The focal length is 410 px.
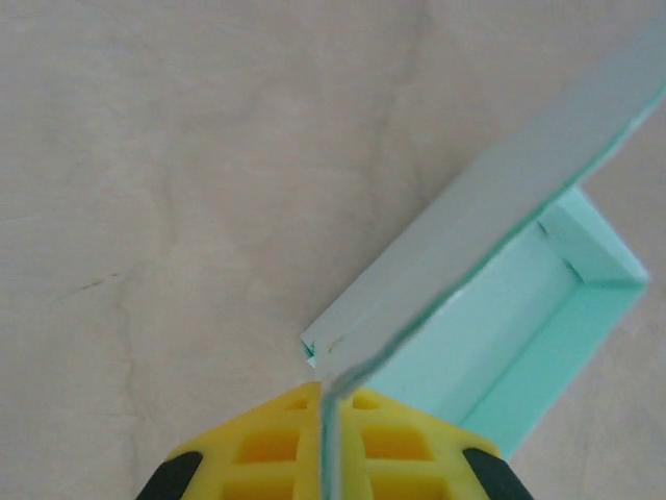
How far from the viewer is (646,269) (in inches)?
10.62

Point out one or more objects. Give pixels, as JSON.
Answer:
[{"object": "thin card", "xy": [489, 208]}]

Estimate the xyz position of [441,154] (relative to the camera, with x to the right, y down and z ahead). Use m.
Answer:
(0.070, -0.059, 0.248)

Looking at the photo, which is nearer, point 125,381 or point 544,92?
point 125,381

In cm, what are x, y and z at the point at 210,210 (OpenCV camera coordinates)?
(-6.1, -2.1, 21.4)

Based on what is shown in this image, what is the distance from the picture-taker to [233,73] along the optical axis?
227 millimetres

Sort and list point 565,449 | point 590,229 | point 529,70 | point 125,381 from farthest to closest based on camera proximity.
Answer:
point 529,70, point 565,449, point 590,229, point 125,381

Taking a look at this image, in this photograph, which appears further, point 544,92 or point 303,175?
point 544,92

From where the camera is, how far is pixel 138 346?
19.8 cm

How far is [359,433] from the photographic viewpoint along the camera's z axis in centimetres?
6.9

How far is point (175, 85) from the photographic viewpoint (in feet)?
0.720

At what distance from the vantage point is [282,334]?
21.4 centimetres

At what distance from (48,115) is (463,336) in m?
0.245

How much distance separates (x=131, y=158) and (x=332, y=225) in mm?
111

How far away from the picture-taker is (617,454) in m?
0.245

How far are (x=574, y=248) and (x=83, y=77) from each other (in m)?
0.280

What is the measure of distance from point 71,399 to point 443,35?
29.4 centimetres

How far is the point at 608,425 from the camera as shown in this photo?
24.7cm
